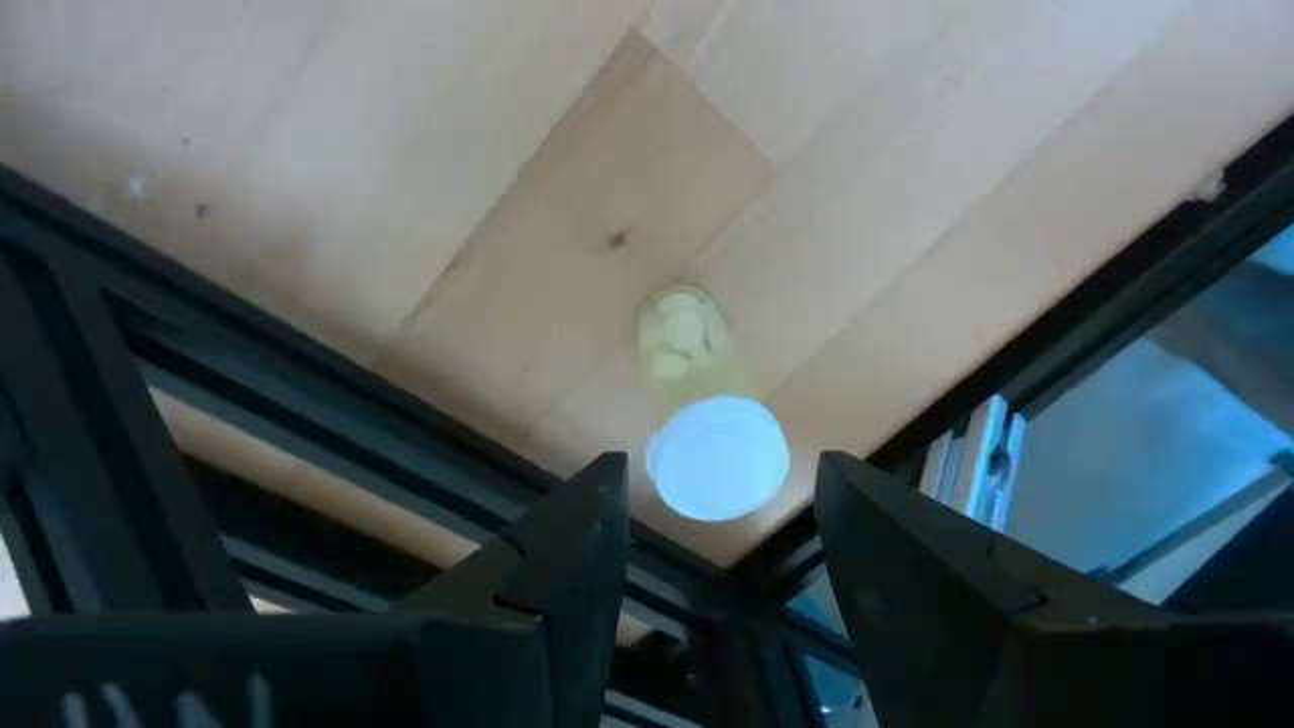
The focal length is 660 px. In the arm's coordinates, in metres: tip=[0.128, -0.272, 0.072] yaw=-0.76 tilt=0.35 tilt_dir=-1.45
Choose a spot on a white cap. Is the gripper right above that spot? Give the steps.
White cap: at (716, 451)
Where the gripper would land: (682, 427)
Offset right in the image: about 0.006 m
Offset up in the image: about -0.006 m
Image right, in the arm's axes = (cos(yaw), sin(yaw)) = (cos(-0.76), sin(-0.76)) = (0.725, -0.689)
Image up, in the arm's axes = (-sin(yaw), cos(yaw)) = (0.689, 0.725)
Move = offset right * image right + offset up * image up = 0.006 * (0.725, -0.689) + (-0.006) * (0.689, 0.725) = (0.000, -0.008) m
New position = tip + move = (0.128, -0.272) + (0.000, -0.008) = (0.128, -0.280) m
Distance to move = sqrt(0.000^2 + (-0.008)^2) = 0.008 m
Lined up (within 0.02 m)? 0.008 < 0.02, so yes
